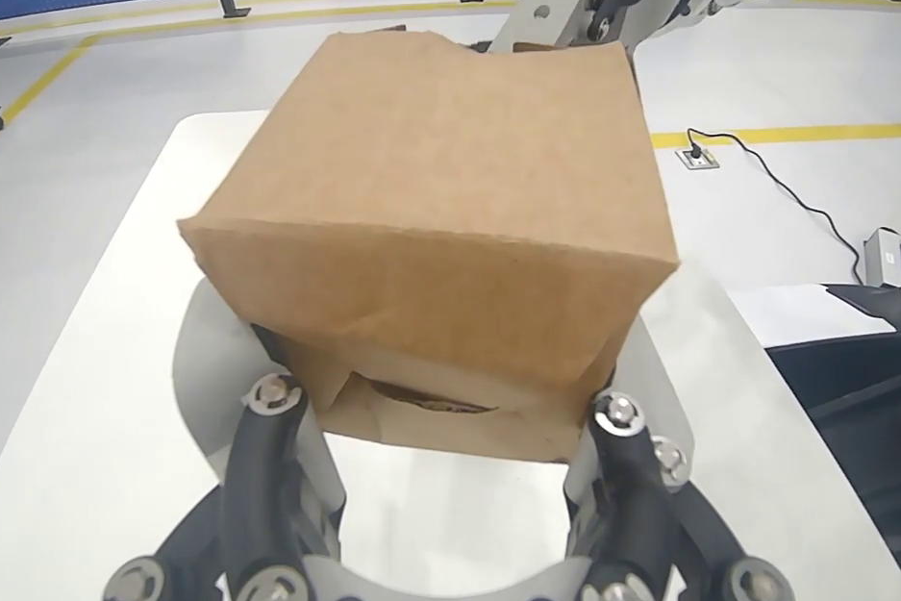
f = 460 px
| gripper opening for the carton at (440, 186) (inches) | 3.2 |
